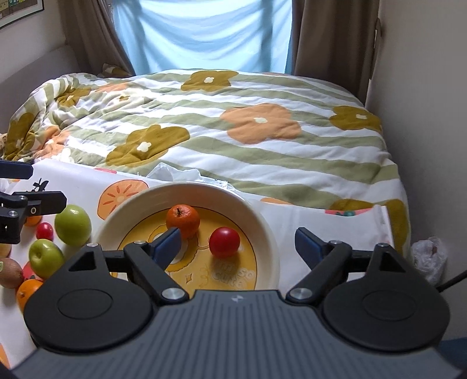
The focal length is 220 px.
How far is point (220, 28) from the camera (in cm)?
119.2
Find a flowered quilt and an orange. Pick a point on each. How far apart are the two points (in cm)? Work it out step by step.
Flowered quilt: at (286, 138), depth ≈ 69.0 cm
Orange: at (182, 216), depth ≈ 22.6 cm
Gap in the image plane ≈ 27.9 cm
Depth gap = 69.0 - 22.6 = 46.4 cm
Total distance = sqrt(gap in the image plane^2 + depth gap^2) = sqrt(27.9^2 + 46.4^2) = 54.1 cm
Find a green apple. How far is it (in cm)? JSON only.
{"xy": [73, 228], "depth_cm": 20.7}
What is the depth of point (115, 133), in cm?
77.1
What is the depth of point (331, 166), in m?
0.578
